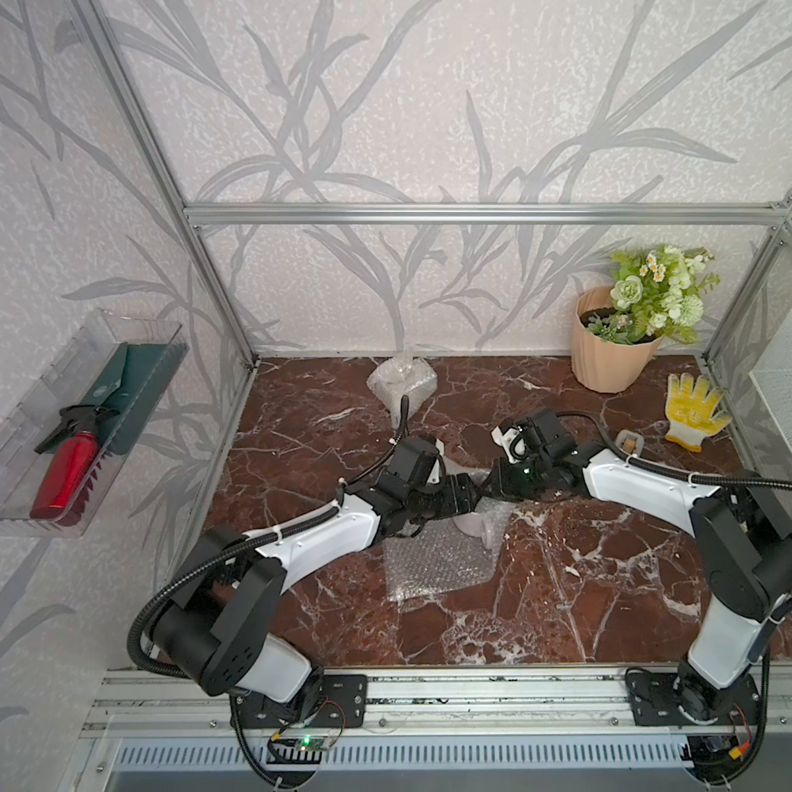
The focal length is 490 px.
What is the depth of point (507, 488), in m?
0.806
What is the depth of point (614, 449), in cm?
65.5
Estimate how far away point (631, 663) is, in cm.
79.0
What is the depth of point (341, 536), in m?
0.569
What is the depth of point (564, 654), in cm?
79.8
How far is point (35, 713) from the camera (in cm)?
65.9
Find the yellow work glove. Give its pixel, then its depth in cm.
(690, 411), 111.5 cm
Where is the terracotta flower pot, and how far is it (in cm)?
(593, 354), 105.1 cm
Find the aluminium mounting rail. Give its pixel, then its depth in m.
(561, 702), 0.765 m
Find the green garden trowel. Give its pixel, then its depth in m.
(127, 387), 0.735 m
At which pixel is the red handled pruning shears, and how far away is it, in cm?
(71, 449), 62.0 cm
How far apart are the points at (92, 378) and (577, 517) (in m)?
0.865
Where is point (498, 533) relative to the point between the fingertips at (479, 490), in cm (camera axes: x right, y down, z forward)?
3.1, 6.5, -5.1
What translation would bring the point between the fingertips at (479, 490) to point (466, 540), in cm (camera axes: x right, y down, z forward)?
-2.3, 9.7, 1.8
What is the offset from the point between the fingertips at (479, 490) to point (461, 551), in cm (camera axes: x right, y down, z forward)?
-3.3, 11.4, 0.5
